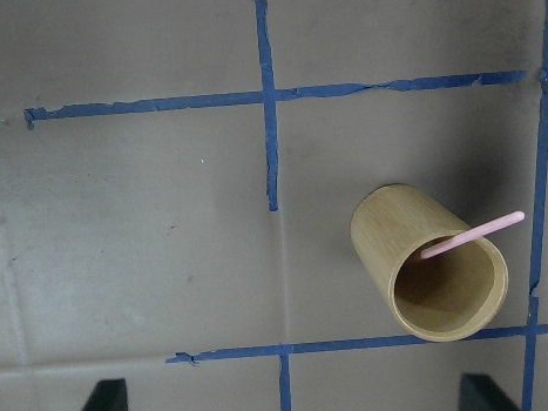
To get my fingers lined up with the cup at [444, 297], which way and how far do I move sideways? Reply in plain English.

In the left-right direction, the cup at [444, 297] is displaced from the claw by 137 millimetres to the right.

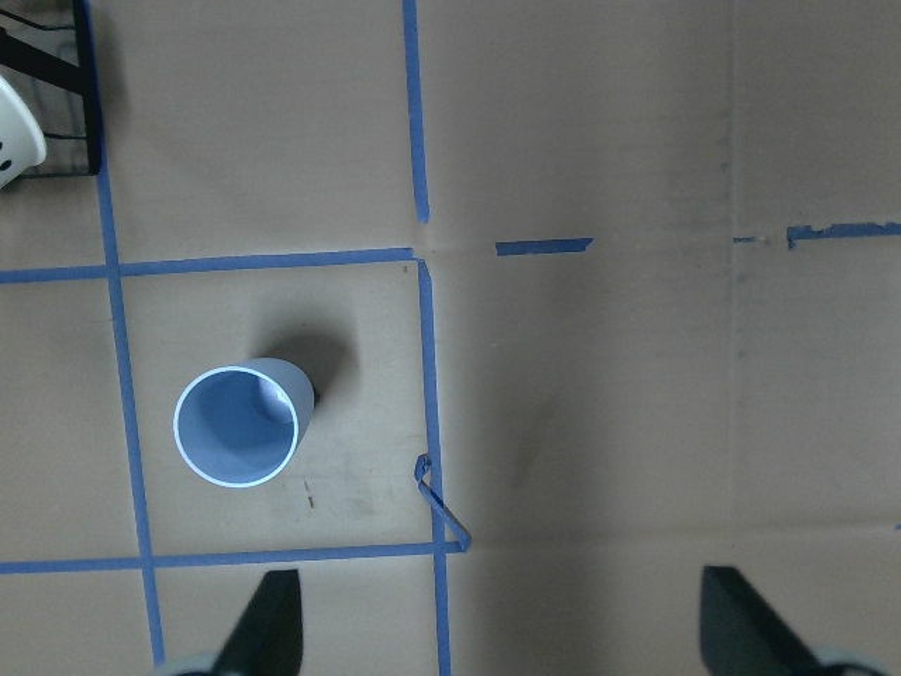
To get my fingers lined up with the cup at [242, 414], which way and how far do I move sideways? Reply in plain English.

In the left-right direction, the cup at [242, 414] is displaced from the claw by 174 millimetres to the left.

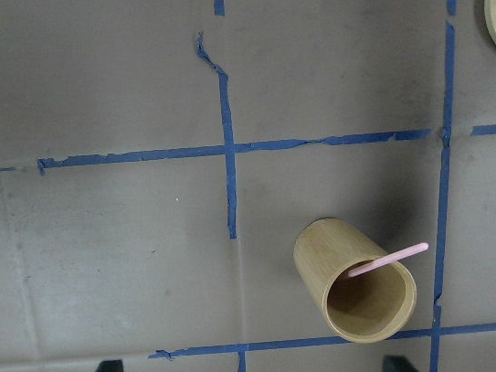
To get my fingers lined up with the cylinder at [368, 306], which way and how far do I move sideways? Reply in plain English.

In the left-right direction, the cylinder at [368, 306] is displaced from the claw by 134 millimetres to the right.

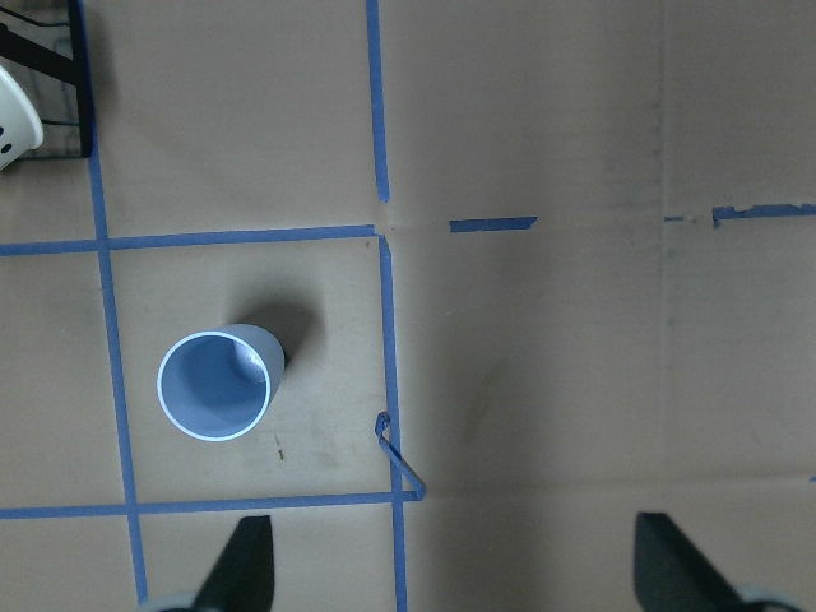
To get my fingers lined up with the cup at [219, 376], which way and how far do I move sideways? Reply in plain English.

In the left-right direction, the cup at [219, 376] is displaced from the claw by 173 millimetres to the left.

